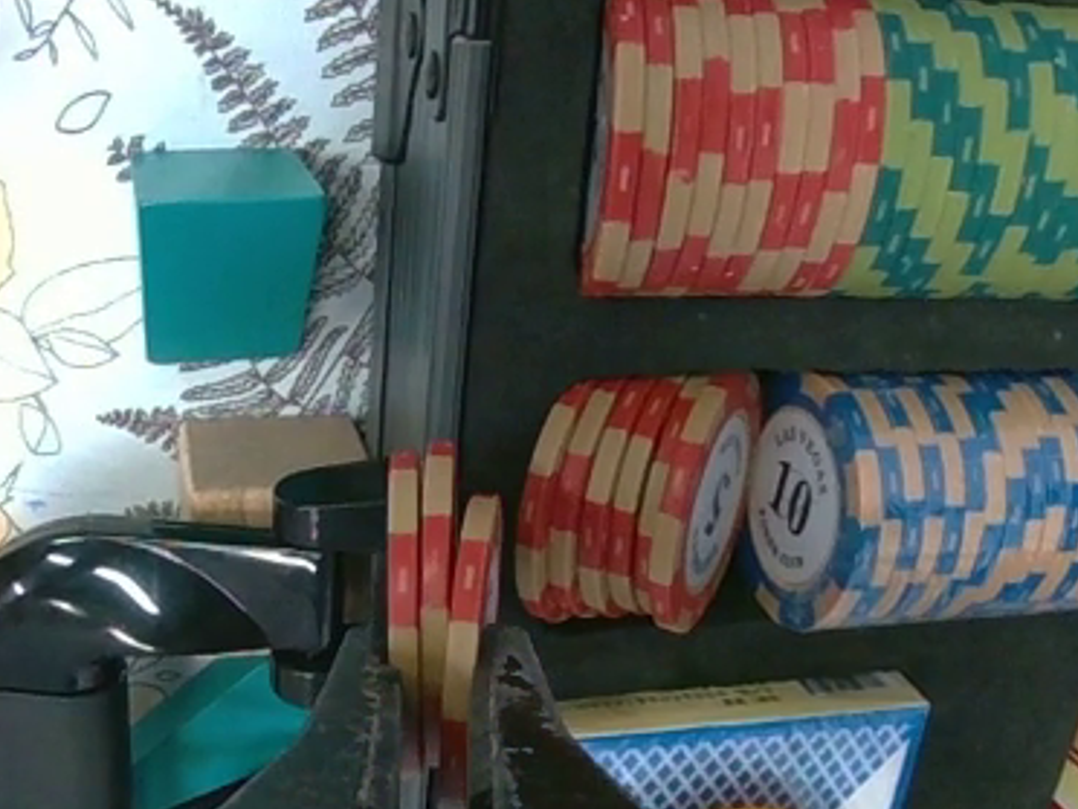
**Question:** The blue block located at x=230, y=207 less wide than 0.06 metres?
**Answer:** yes

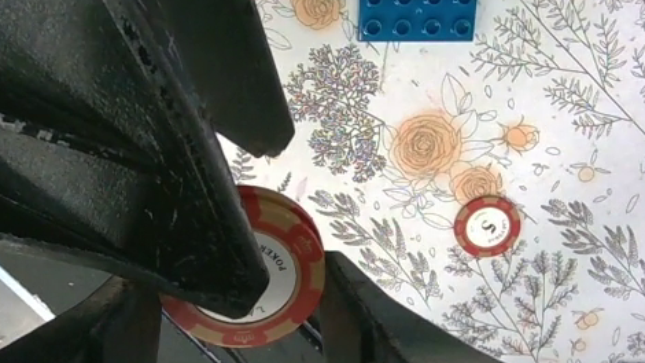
**Question:** The red chip located at x=486, y=220 less wide than 0.07 metres?
**Answer:** yes

